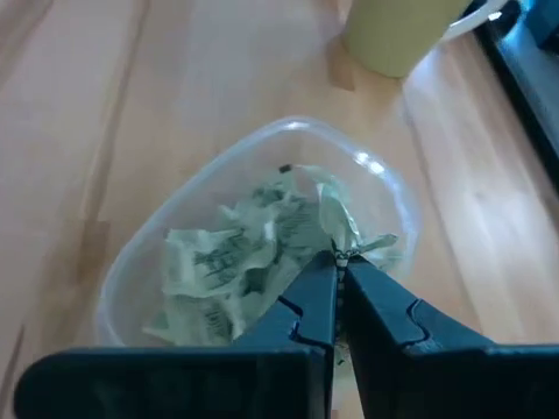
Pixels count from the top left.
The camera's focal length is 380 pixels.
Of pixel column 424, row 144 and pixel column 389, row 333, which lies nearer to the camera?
Pixel column 389, row 333
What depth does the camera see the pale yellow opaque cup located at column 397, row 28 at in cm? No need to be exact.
29 cm
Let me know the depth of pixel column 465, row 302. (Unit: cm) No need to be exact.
22 cm
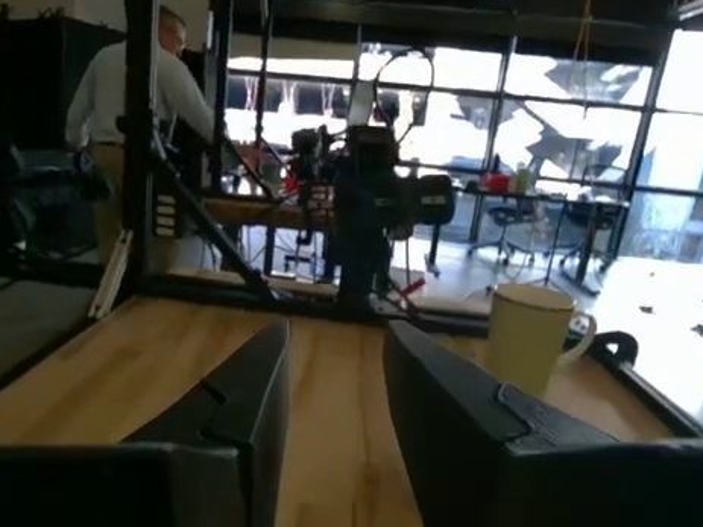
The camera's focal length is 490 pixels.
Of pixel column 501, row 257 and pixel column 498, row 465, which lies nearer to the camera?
Pixel column 498, row 465
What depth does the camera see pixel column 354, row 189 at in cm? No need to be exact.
60 cm
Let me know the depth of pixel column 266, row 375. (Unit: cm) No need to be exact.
8 cm
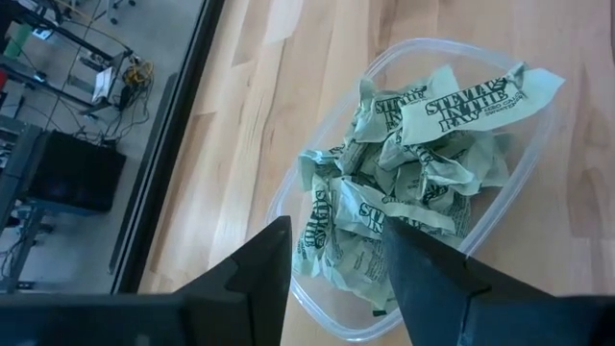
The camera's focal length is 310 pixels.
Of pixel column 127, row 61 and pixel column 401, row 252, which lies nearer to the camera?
Pixel column 401, row 252
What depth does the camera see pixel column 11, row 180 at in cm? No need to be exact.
190 cm
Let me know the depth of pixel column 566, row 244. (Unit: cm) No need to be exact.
14 cm
